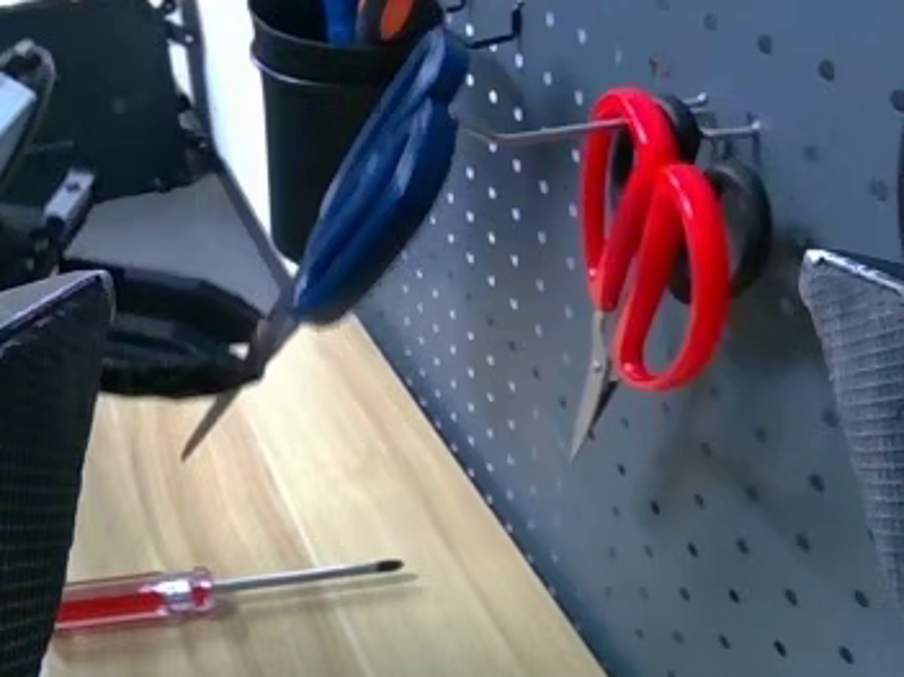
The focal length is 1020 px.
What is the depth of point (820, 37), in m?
0.257
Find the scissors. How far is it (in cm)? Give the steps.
Position in the image: (385, 191)
Edge pixels: (306, 323), (465, 52)
Apparent size = √((465 − 306)² + (323 − 52)²) = 314 px
Real size ≈ 8.2 cm
Depth = focal length × real size ÷ apparent size = 1020 × 8.2 ÷ 314 = 26.6 cm
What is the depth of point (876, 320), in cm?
9.0
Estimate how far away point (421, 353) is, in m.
0.631
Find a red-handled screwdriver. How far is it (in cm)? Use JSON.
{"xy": [155, 595], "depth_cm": 48.8}
